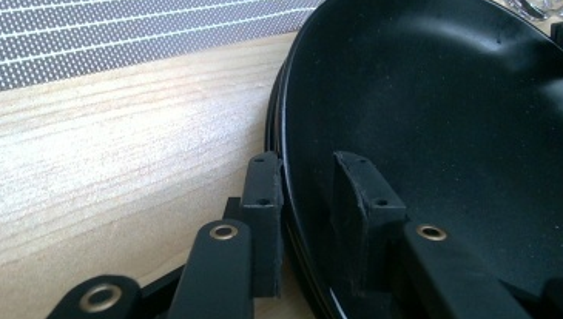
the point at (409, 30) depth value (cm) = 18.2
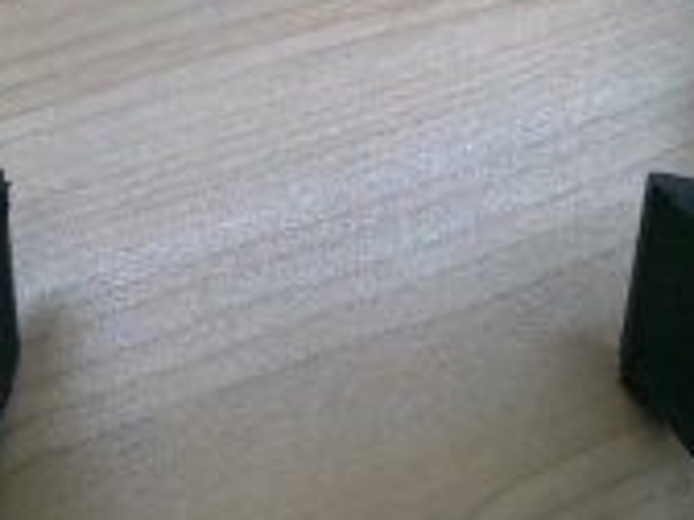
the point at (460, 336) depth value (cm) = 10.9
